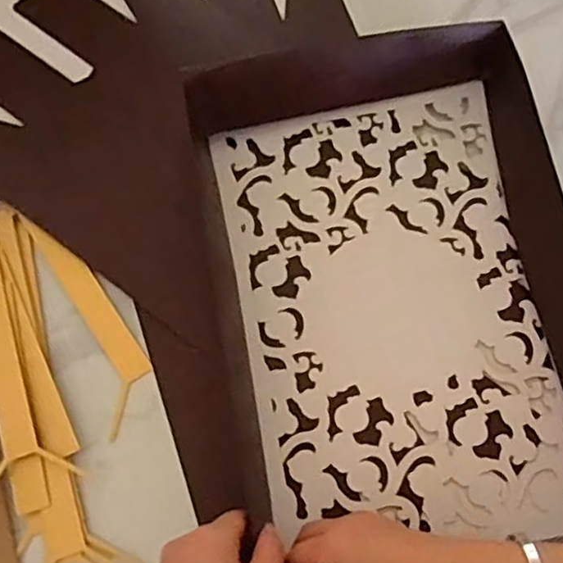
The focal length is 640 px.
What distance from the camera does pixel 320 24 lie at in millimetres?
616

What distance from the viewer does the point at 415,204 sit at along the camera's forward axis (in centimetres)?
53.6

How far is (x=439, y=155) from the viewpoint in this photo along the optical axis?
0.553 meters

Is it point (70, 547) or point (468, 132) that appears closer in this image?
point (70, 547)

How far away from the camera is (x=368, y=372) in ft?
1.602

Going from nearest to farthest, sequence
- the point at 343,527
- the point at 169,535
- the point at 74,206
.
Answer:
the point at 343,527 → the point at 169,535 → the point at 74,206

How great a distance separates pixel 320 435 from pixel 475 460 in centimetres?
11.8

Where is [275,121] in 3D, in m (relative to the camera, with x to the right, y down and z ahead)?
(-0.002, -0.134, 0.577)

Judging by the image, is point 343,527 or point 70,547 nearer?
point 343,527

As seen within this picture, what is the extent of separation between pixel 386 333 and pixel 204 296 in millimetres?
148

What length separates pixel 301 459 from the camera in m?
0.470

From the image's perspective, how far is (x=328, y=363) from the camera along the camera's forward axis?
0.496 meters

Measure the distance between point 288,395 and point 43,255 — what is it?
23.2 cm

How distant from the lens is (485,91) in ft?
1.844

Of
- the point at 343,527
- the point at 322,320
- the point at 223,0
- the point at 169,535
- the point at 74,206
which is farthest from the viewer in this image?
the point at 223,0

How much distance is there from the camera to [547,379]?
464 mm

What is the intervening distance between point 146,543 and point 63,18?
46.1cm

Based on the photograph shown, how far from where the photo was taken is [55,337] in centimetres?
52.7

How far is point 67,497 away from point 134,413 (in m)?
0.076

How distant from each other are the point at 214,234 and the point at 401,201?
0.516 feet

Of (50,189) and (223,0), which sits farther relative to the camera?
(223,0)

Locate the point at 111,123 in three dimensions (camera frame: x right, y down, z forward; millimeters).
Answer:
(-141, -130, 592)

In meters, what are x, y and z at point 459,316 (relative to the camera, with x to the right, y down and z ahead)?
(0.142, 0.029, 0.495)
